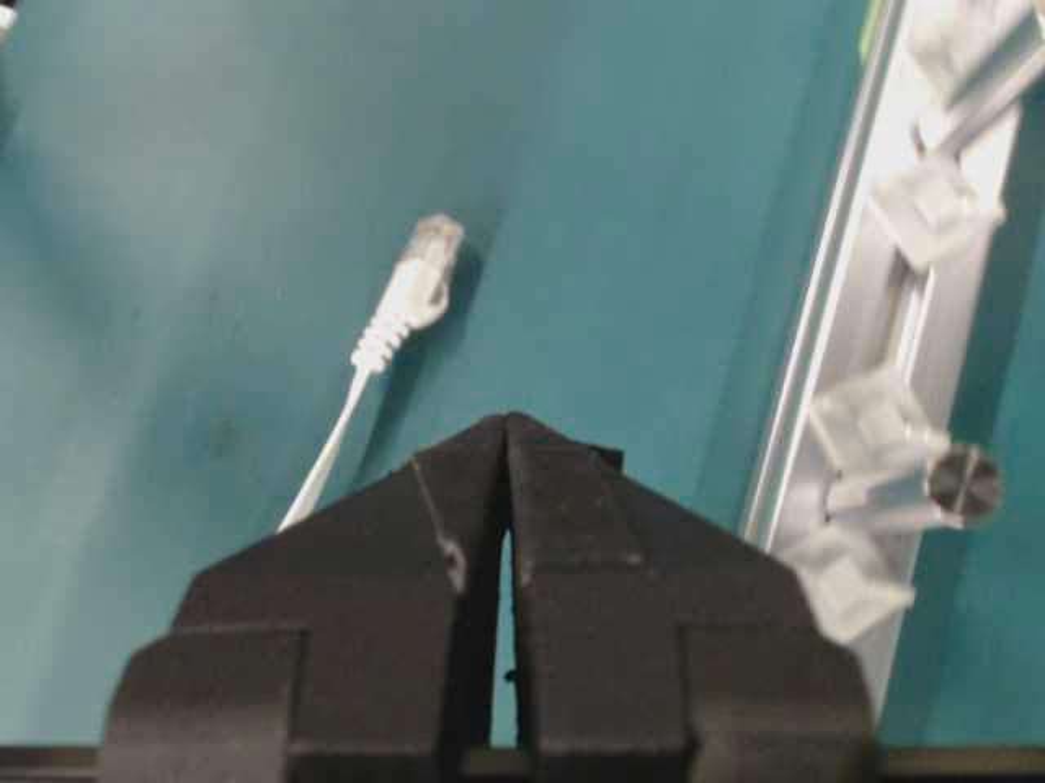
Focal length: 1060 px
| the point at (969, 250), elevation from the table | 0.033 m. |
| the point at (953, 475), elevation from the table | 0.084 m. |
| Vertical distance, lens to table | 0.236 m. |
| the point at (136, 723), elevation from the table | 0.176 m. |
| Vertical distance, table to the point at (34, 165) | 0.000 m. |
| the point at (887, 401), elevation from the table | 0.036 m. |
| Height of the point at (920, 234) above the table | 0.036 m. |
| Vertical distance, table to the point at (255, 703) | 0.175 m. |
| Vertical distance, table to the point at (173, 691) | 0.174 m. |
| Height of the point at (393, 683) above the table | 0.174 m. |
